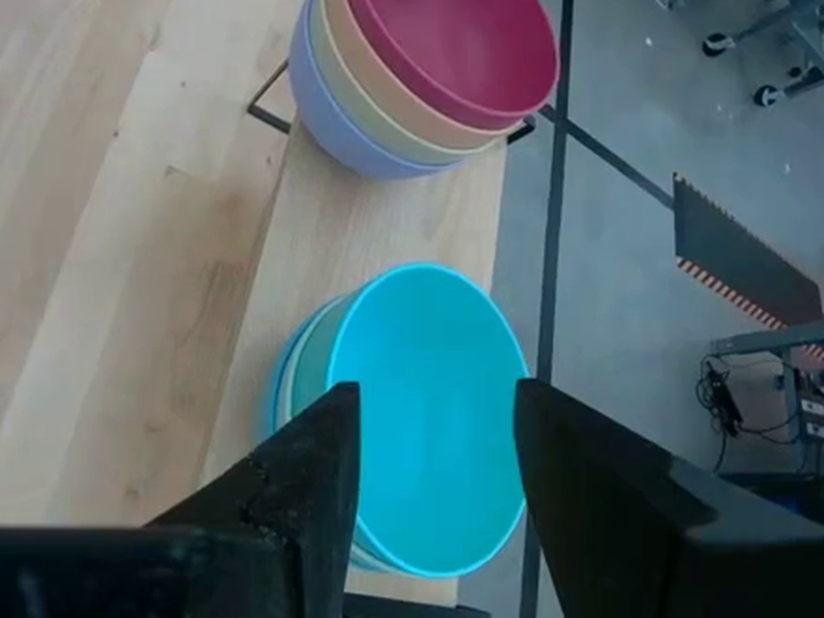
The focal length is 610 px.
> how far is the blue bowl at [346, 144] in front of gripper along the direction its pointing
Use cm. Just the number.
29.8
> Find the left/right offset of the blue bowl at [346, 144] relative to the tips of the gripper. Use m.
left by 0.030
